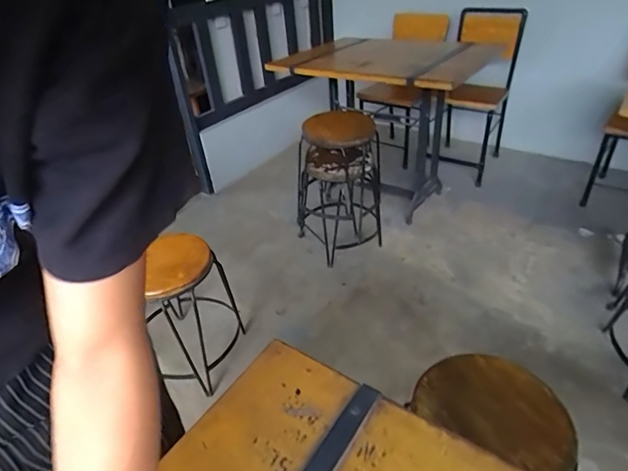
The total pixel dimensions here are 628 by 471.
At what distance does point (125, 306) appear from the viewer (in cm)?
29.2

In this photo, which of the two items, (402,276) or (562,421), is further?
(402,276)

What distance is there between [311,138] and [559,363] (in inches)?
44.13

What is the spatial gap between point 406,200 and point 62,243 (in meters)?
1.900

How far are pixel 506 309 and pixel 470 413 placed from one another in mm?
804

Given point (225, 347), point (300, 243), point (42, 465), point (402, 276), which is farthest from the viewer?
point (300, 243)

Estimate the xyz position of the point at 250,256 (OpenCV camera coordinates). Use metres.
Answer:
(-0.300, 0.101, 1.950)

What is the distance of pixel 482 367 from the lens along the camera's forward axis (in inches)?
34.28

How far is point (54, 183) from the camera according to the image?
22.7 centimetres

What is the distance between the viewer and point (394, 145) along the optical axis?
2283mm

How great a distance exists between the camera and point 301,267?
184.3 centimetres

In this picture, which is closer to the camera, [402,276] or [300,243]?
[402,276]

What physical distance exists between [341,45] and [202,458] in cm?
221.2

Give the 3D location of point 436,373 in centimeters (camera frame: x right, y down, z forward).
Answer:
(26.1, 29.3, 88.0)

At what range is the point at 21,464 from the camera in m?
0.434

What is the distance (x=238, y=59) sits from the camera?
2119mm

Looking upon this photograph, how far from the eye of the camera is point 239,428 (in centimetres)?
51.0

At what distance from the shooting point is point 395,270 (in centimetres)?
171.6

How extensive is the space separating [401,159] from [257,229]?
2.912 feet

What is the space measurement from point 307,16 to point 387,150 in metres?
0.852

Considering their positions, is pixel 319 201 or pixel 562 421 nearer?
pixel 562 421

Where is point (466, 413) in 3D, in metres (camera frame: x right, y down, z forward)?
(0.307, 0.361, 0.835)

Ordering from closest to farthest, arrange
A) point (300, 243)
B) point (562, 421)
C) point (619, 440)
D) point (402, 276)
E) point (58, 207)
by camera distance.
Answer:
point (58, 207)
point (562, 421)
point (619, 440)
point (402, 276)
point (300, 243)
